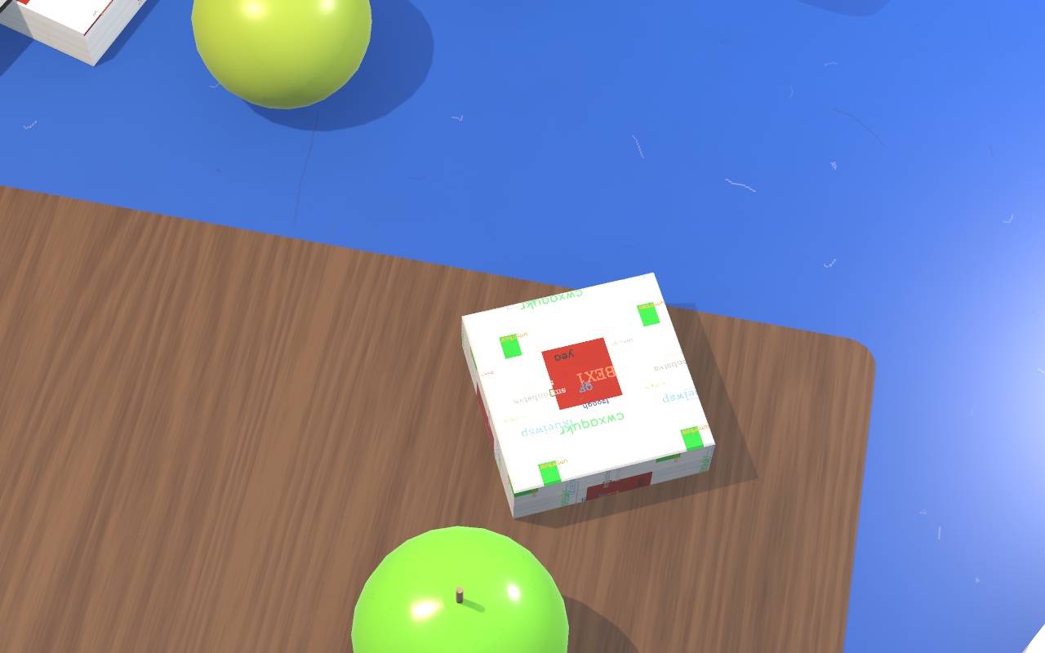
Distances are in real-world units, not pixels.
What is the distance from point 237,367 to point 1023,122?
0.37 metres

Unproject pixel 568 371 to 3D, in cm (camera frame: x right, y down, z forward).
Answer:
(1.8, 1.8, 73.3)

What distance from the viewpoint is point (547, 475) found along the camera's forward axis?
2.333 ft

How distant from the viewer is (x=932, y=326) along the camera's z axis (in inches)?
30.62

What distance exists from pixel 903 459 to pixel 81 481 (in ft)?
1.08

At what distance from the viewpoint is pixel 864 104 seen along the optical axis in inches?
32.76

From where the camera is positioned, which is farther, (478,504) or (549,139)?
(549,139)

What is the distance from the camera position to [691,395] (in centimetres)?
72.9

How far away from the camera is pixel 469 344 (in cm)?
74.0

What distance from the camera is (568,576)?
2.360 feet

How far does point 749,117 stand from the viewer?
827 mm

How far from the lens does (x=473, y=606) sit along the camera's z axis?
0.64m

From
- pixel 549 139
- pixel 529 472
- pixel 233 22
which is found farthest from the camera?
pixel 549 139

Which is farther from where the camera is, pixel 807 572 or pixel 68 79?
pixel 68 79

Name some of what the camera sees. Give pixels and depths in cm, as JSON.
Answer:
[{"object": "box", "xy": [585, 394], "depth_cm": 72.8}]

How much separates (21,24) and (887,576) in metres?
0.45

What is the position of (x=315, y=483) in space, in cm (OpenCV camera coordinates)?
(-8.3, 6.3, 73.6)

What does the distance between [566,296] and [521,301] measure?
3.4 cm
